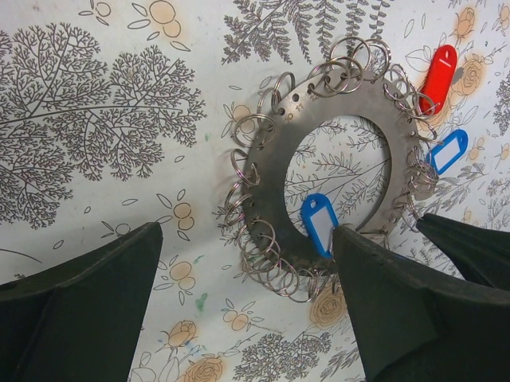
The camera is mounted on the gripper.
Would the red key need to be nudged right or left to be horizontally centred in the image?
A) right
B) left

B)

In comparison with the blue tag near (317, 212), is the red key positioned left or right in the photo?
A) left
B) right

B)

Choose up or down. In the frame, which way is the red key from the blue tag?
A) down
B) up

B)

